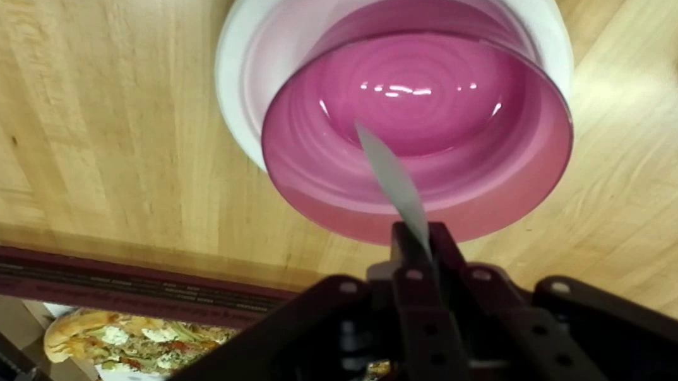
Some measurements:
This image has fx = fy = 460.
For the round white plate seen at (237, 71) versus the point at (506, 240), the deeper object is the point at (506, 240).
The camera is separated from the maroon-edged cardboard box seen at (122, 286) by 37.6 centimeters.
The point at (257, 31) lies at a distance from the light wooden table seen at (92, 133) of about 14.8 centimeters.
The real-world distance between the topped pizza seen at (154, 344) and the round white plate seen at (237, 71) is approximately 37.7 centimeters.
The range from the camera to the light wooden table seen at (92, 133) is 27.7 centimeters.
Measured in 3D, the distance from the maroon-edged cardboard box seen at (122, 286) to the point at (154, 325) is 9.1 centimeters.
